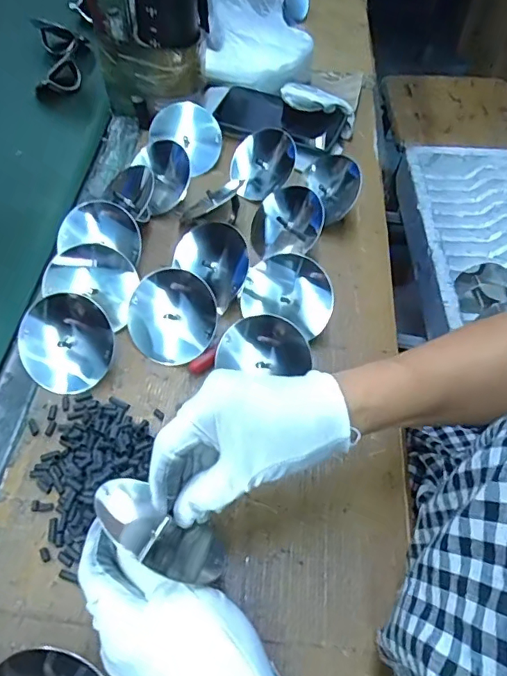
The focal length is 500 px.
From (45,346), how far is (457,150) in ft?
2.80

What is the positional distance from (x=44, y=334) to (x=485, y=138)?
998mm

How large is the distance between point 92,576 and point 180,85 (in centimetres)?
54.7

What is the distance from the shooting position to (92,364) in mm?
430

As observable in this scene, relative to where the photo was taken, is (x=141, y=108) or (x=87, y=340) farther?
(x=141, y=108)

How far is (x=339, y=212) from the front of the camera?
1.849ft

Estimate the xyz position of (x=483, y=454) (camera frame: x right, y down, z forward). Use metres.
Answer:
(0.104, 0.053, 0.228)

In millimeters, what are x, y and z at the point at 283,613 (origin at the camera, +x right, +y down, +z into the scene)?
(20, 188, 343)

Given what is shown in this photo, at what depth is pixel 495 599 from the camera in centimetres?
19.3

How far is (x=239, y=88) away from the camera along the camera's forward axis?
0.69 meters

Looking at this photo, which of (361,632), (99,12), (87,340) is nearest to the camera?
(361,632)

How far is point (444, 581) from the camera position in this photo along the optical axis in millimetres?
228

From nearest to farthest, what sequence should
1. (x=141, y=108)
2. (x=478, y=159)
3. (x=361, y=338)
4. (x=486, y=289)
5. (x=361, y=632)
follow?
1. (x=361, y=632)
2. (x=361, y=338)
3. (x=141, y=108)
4. (x=486, y=289)
5. (x=478, y=159)

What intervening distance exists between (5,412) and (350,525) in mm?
292

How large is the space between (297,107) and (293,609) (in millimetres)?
551

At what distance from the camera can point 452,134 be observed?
3.355 feet

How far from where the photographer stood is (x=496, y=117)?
1066mm

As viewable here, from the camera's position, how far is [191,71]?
595 mm

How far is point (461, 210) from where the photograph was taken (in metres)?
0.90

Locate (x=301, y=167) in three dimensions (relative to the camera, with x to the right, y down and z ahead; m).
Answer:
(0.059, -0.209, 0.614)

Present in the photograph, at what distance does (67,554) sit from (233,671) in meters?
0.16

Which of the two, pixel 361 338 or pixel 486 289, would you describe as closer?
pixel 361 338

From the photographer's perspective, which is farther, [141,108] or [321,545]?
[141,108]
